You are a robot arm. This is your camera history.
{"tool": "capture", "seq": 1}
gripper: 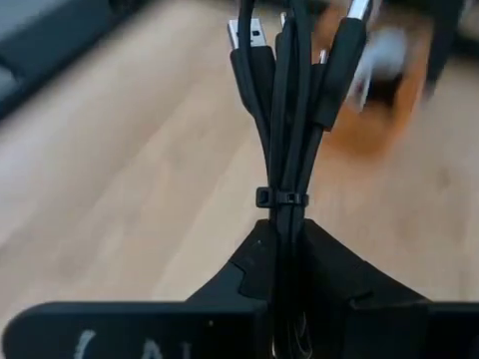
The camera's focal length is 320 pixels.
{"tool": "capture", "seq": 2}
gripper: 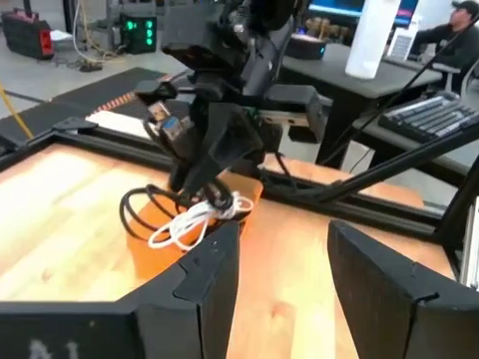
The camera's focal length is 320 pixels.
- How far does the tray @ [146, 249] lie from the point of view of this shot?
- Around 36cm.
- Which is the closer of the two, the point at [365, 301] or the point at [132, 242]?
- Going with the point at [365, 301].
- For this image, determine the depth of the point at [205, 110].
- Around 29cm.
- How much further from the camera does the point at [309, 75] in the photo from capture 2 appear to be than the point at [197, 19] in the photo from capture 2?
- Depth difference is 59cm.
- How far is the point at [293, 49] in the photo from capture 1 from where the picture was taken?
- About 11cm.
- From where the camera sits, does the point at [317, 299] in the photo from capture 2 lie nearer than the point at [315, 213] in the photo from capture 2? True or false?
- true
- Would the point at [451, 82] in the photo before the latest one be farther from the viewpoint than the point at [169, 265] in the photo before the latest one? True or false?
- true
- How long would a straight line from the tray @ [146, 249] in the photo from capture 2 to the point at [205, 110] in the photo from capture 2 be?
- About 17cm apart.
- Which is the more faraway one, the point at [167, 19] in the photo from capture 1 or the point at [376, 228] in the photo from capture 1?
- The farther one is the point at [167, 19] in the photo from capture 1.
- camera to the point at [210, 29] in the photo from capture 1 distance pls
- Roughly 48cm from the viewpoint.
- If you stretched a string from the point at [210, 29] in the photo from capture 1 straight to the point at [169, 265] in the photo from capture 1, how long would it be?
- Around 36cm, point to point.
